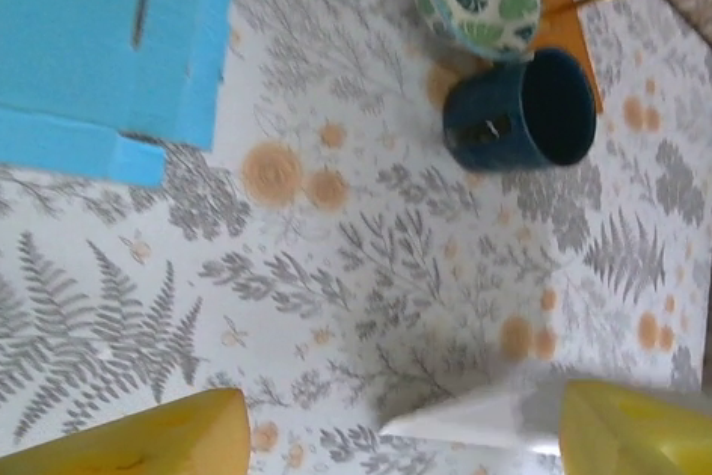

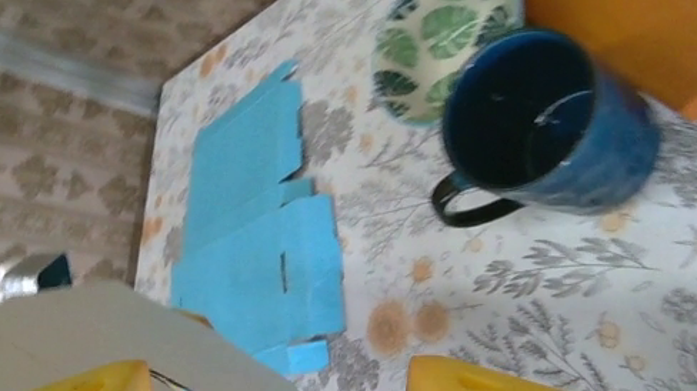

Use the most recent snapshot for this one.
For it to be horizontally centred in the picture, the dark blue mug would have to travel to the left.
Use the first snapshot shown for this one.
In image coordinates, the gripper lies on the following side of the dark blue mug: left.
